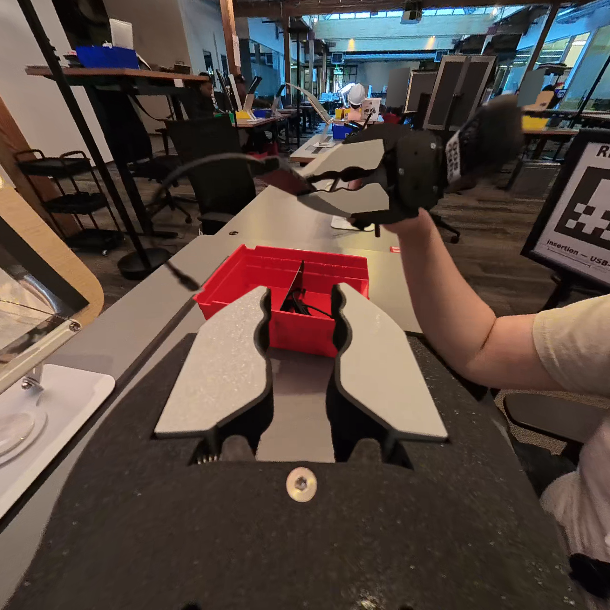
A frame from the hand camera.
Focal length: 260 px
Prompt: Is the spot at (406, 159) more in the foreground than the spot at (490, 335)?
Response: yes

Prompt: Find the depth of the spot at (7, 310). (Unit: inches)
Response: 11.0

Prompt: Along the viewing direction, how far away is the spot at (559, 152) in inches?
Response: 163.9

